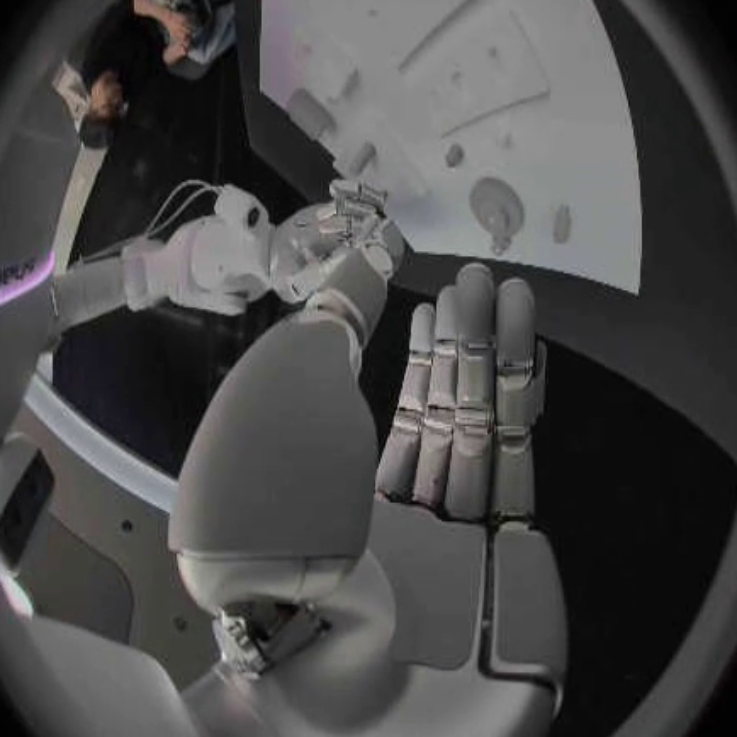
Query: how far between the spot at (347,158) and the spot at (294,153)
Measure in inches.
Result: Looks like 7.8 inches.
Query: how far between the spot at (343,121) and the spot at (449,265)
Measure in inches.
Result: Looks like 11.3 inches.
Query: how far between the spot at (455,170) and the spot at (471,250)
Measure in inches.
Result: Looks like 5.3 inches.
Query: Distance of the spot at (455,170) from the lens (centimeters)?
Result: I'd say 20.8 centimeters.
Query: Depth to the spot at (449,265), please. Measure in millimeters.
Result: It's about 426 millimeters away.
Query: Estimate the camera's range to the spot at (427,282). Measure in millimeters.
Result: Its depth is about 594 millimeters.
